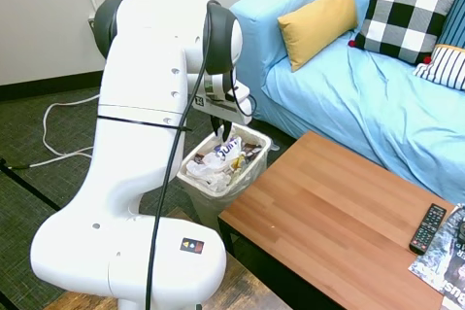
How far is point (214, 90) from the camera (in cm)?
97.1
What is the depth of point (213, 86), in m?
0.960
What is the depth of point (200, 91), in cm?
97.3
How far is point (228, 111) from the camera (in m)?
1.122
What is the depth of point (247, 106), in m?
1.100
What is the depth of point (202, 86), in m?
0.959
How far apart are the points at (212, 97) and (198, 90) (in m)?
0.120
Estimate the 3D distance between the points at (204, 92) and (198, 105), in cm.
20.4
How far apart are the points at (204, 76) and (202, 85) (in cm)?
2.3
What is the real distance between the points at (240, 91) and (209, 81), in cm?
14.7
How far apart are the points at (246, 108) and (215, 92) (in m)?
0.139
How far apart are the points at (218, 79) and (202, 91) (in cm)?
5.8
